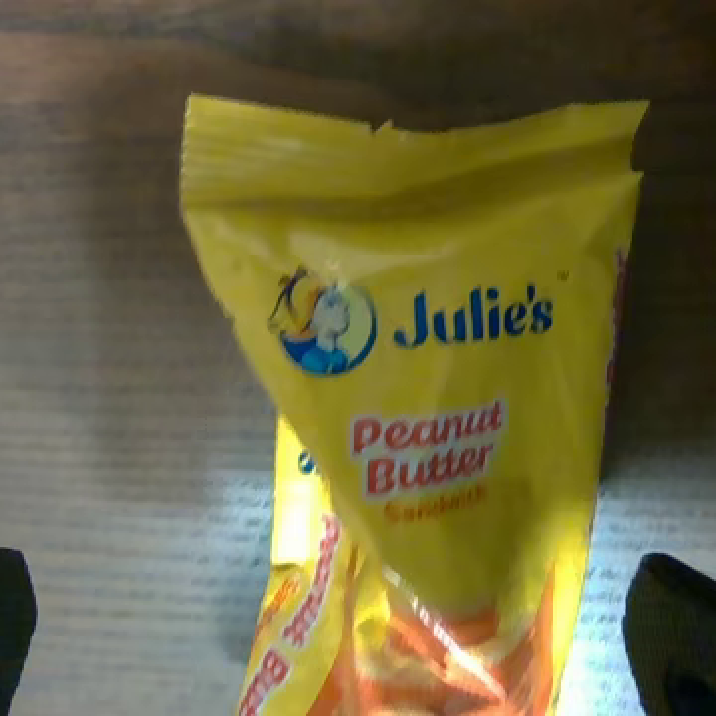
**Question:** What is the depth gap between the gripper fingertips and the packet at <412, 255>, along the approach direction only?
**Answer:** about 0.009 m

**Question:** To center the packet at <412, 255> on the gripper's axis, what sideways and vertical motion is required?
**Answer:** 0.012 m right, then 0.048 m up

